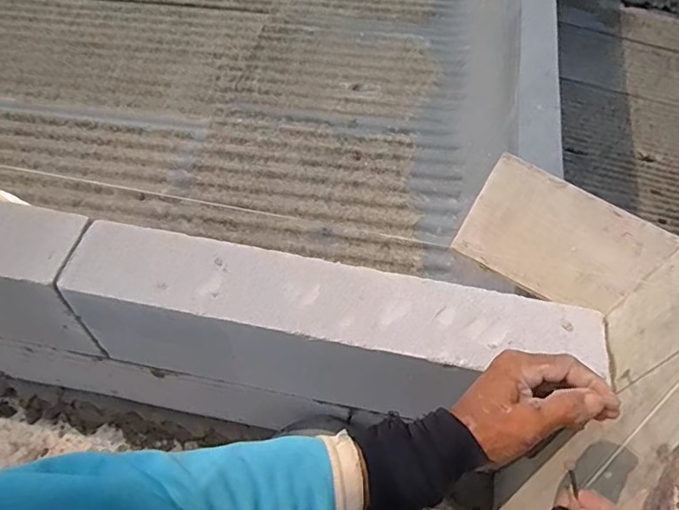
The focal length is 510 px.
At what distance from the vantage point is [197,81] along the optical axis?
6.678 feet

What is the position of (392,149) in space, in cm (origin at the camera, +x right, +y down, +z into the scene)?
(18.6, -36.8, 179.6)

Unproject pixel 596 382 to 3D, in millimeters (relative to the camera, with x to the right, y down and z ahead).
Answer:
(202, 100, 407)

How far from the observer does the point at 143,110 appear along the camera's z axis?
1961 millimetres

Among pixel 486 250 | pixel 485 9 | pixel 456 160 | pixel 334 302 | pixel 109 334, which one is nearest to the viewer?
pixel 334 302

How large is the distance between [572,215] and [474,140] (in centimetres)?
69.2

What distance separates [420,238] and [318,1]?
4.801 feet

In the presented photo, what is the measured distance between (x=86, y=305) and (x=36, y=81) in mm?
1953

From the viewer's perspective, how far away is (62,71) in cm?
207.1

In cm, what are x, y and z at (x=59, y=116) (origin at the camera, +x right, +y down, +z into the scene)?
(-103.1, -50.8, 186.7)

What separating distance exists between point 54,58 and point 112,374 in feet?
6.188

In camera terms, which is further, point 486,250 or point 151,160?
point 151,160

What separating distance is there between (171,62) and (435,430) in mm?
2070

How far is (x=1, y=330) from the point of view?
689 millimetres

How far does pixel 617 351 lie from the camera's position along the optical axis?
0.535 meters

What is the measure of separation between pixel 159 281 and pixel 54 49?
6.897 ft

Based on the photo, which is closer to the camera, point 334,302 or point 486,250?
point 334,302

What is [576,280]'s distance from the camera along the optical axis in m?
1.066

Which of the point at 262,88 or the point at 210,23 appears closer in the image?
the point at 262,88

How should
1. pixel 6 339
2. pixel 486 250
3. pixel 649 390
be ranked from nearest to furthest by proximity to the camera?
pixel 649 390
pixel 6 339
pixel 486 250

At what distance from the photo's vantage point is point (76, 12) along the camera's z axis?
235.9 centimetres

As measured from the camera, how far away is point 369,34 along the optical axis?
2.263 metres

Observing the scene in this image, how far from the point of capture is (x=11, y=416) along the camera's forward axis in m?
0.880
